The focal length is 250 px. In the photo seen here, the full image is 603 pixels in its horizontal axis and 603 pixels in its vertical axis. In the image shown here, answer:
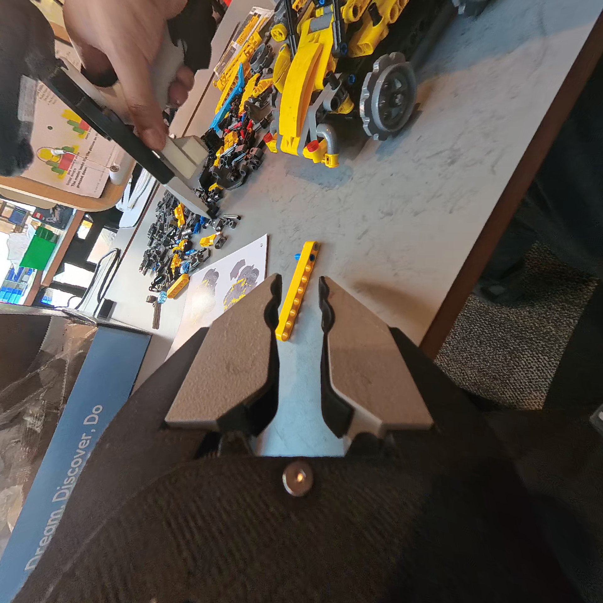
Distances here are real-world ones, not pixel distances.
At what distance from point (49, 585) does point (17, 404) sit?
1.210ft

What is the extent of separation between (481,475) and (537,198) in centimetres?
32.7

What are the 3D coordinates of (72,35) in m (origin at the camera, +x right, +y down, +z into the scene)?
(-0.172, -0.200, 0.190)

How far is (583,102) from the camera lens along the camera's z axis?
0.184 meters

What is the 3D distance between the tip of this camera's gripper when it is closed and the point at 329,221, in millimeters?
53

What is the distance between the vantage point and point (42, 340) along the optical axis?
1.091 ft

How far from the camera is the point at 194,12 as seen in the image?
0.681 ft

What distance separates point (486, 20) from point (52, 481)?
1.633ft

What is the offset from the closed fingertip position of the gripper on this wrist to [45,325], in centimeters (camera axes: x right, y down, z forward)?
(-33.0, 4.6, 17.4)

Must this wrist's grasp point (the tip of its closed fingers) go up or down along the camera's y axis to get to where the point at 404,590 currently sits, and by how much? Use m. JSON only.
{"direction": "down", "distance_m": 0.058}

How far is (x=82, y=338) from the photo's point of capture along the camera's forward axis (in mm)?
283

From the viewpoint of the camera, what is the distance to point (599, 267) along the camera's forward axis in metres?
0.252

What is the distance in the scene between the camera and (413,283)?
12.8 cm

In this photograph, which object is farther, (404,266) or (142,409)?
(404,266)

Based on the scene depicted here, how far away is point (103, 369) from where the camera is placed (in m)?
0.274

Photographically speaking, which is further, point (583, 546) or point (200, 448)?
point (583, 546)

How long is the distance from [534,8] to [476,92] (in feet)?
0.152

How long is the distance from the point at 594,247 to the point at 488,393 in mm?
514

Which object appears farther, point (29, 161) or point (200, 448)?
point (29, 161)

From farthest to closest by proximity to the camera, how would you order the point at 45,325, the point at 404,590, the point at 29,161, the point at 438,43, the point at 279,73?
the point at 45,325
the point at 29,161
the point at 279,73
the point at 438,43
the point at 404,590

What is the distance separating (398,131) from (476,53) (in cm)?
5.3

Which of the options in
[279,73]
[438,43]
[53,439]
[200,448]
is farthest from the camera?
[53,439]

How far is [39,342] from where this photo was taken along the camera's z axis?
0.328 meters

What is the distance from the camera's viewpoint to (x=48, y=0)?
365.6cm

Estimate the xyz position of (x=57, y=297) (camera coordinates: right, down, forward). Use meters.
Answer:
(-1.728, -0.026, 1.791)

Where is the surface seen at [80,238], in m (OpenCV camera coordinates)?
(-1.272, -0.361, 1.458)

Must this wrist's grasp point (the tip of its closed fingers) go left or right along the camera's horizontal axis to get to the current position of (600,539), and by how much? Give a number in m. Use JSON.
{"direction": "right", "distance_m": 0.164}
